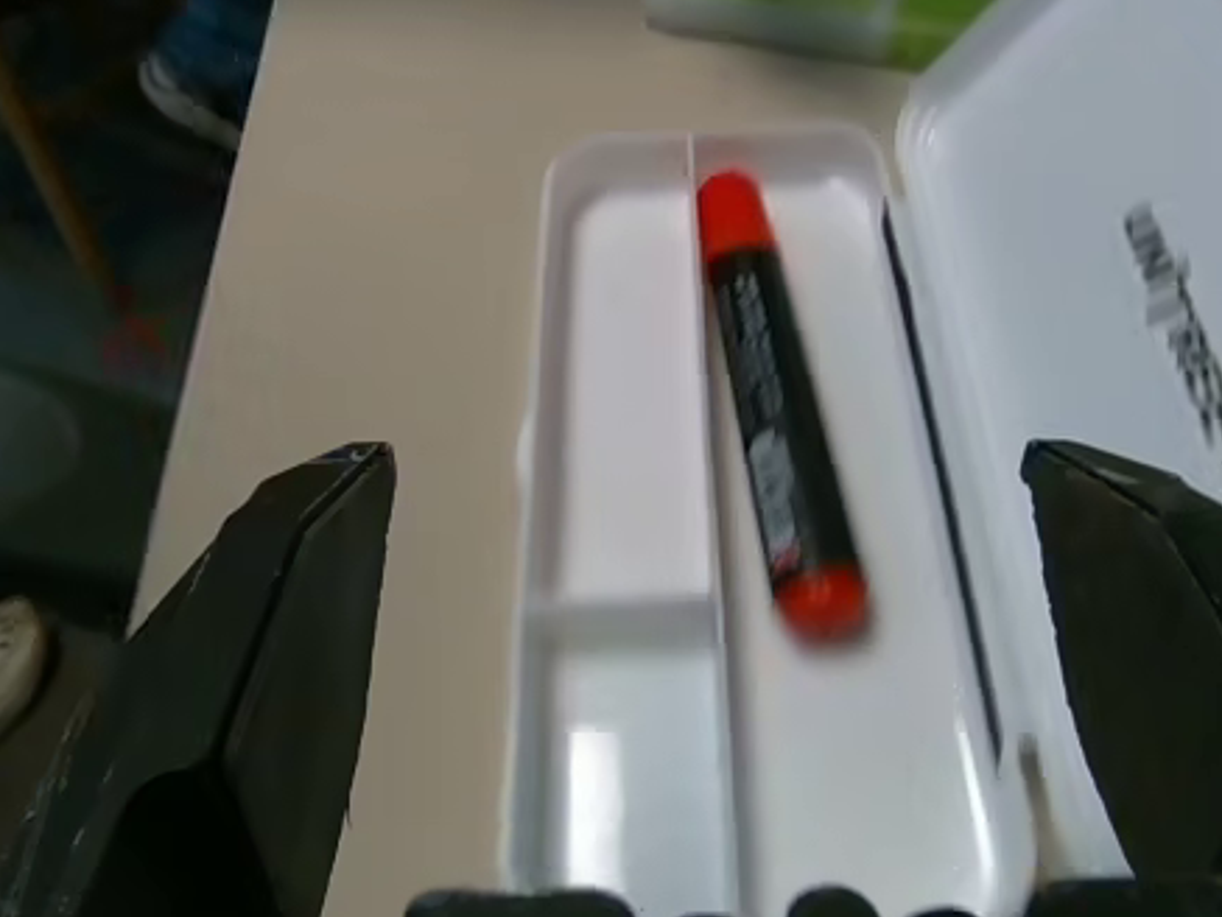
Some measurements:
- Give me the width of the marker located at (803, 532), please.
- 1.6 centimetres
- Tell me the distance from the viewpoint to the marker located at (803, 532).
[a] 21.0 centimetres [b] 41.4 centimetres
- [a] 21.0 centimetres
